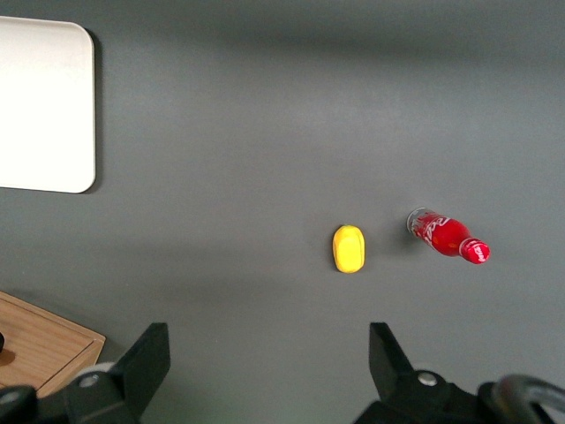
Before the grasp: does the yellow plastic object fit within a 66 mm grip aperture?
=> Yes
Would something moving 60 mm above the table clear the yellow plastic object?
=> Yes
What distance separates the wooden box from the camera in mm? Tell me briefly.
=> Maybe 522 mm.
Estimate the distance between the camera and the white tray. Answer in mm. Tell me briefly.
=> Roughly 545 mm from the viewpoint.
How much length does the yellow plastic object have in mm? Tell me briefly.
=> Around 75 mm, longest side.
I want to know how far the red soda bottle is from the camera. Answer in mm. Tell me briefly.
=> Estimated at 444 mm.
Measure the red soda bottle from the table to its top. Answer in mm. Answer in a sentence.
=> It stands 181 mm high.
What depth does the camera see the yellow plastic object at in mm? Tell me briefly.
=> Roughly 537 mm from the viewpoint.
